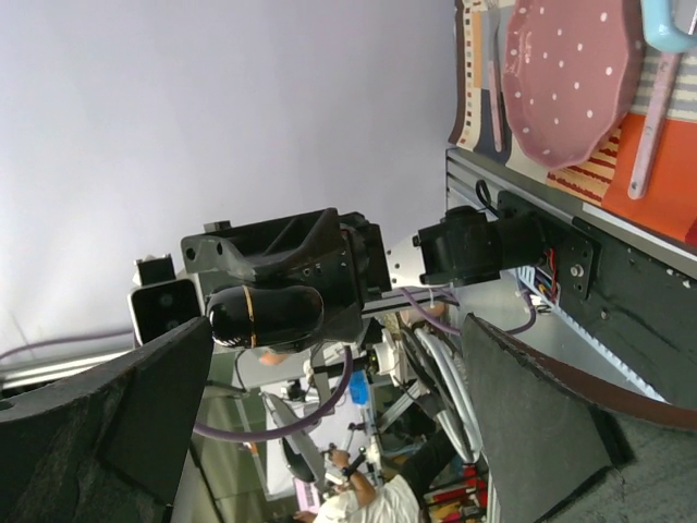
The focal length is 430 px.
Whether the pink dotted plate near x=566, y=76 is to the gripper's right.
yes

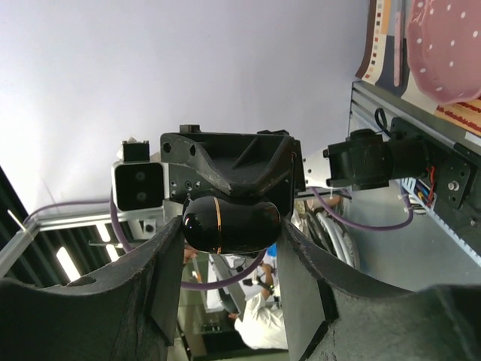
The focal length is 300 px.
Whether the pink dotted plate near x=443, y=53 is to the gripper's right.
yes

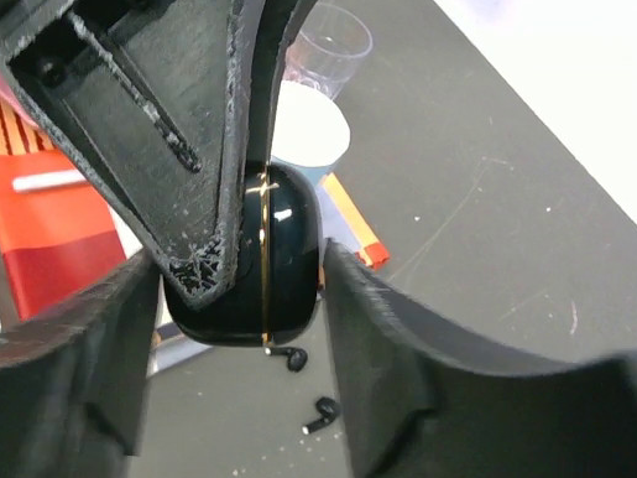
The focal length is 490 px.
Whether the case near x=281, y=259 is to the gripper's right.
yes

